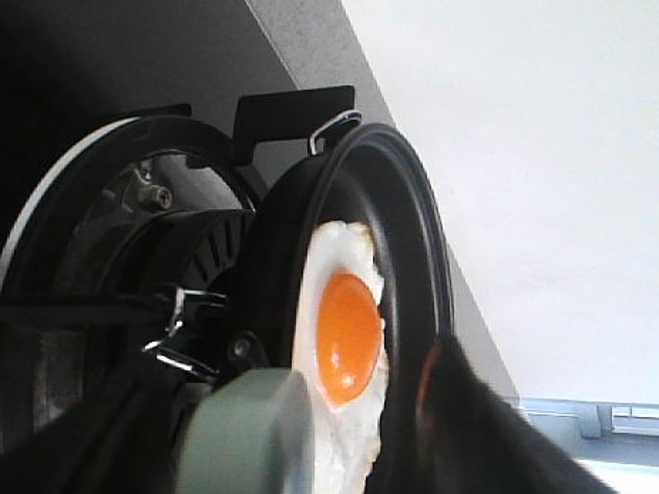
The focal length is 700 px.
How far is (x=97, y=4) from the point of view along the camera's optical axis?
0.235 metres

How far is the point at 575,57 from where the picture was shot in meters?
0.464

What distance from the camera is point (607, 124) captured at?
0.520 metres

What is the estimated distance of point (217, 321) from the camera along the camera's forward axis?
0.175 metres

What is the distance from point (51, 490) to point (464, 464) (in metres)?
0.054

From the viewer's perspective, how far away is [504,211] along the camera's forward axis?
0.665 m

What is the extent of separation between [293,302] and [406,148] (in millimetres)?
111

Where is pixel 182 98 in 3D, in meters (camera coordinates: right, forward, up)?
(-0.059, 0.280, 0.060)

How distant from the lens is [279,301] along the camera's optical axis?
171mm

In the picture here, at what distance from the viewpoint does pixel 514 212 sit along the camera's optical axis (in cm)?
66.4

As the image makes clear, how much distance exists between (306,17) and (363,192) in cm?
17.7

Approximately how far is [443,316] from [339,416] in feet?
0.308

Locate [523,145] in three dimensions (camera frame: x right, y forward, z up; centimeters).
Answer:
(15.4, 56.3, 8.1)

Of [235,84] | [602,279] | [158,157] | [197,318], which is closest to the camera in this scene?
[197,318]

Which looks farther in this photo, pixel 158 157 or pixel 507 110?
pixel 507 110

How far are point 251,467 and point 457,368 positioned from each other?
3.8 centimetres

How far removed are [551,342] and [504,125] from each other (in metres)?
0.502

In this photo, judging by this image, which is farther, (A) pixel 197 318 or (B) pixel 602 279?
(B) pixel 602 279

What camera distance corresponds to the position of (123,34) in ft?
0.809

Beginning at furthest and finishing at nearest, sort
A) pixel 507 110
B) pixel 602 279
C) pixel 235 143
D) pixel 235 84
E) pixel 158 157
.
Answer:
pixel 602 279, pixel 507 110, pixel 235 84, pixel 235 143, pixel 158 157

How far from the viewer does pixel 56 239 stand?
0.631ft

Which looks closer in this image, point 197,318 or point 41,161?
point 197,318

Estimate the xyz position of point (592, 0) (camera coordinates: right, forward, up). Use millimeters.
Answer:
(155, 420, 145)
